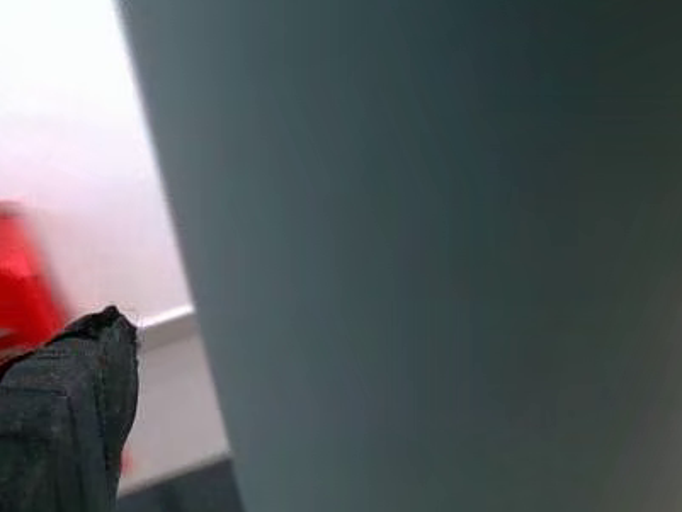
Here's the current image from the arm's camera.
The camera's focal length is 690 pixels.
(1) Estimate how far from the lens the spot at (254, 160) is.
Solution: 2.1 in
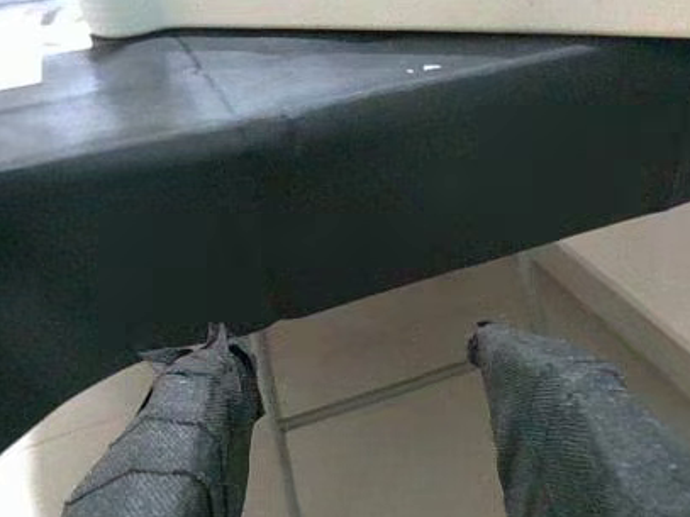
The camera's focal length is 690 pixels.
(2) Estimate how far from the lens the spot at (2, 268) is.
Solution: 10.8 in
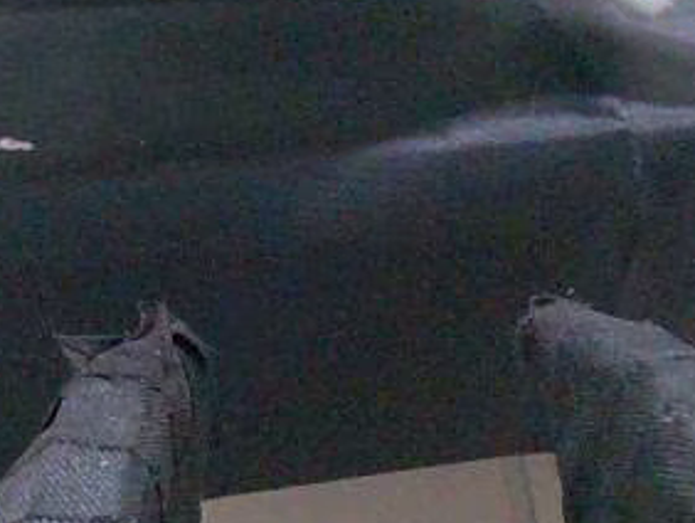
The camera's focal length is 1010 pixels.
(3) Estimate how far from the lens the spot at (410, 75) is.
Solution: 8.7 in
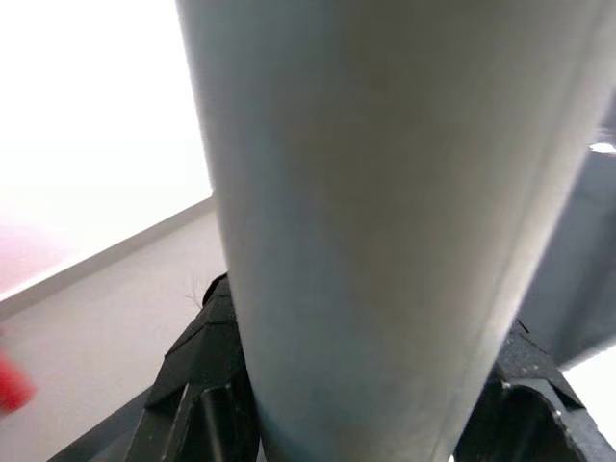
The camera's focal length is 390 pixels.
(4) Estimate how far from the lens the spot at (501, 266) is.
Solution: 1.9 in
